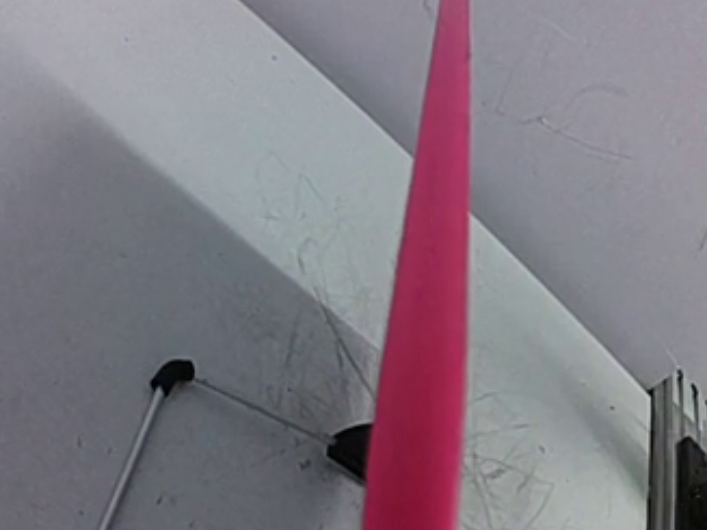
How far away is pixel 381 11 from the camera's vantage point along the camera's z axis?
70.5 centimetres

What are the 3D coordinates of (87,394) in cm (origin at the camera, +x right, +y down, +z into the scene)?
(-12.5, 5.9, 32.6)

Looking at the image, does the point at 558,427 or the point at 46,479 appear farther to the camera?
the point at 558,427

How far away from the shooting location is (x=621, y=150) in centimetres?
67.8

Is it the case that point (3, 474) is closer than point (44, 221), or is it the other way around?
point (3, 474)

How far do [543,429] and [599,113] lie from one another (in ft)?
1.027

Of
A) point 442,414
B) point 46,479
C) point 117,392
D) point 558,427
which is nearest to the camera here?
point 442,414

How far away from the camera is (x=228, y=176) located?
507 millimetres

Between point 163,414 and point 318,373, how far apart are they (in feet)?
0.377

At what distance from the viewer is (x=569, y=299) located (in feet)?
2.449

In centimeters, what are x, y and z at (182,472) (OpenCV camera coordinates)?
(-8.1, 9.6, 33.1)

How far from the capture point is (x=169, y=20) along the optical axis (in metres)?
0.602

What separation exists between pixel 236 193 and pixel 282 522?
0.778ft

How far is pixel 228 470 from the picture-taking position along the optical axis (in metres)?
0.348

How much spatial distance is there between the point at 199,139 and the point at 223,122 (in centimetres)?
4.1

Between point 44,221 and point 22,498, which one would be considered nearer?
point 22,498

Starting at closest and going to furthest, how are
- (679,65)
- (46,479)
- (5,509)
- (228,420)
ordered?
(5,509), (46,479), (228,420), (679,65)

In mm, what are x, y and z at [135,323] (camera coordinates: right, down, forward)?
(-114, 29, 372)

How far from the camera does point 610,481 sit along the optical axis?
56.6 cm

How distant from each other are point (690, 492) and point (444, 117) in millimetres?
618

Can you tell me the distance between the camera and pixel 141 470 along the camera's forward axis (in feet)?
1.042

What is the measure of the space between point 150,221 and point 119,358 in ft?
0.346

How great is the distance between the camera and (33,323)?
0.331m
